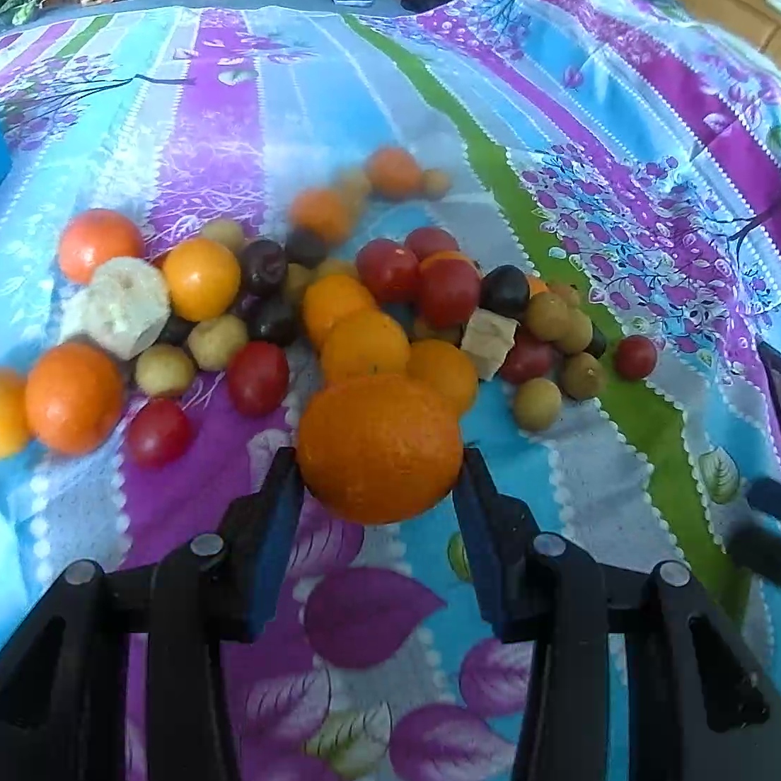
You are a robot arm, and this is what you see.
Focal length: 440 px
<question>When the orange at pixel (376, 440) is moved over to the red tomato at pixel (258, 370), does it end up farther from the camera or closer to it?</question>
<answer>Farther.</answer>
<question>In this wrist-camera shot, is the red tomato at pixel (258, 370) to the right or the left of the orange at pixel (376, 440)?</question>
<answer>Left.</answer>
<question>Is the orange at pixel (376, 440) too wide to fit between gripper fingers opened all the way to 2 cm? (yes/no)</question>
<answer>Yes.</answer>
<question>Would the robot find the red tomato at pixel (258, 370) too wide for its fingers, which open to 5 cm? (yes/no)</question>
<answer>No.</answer>
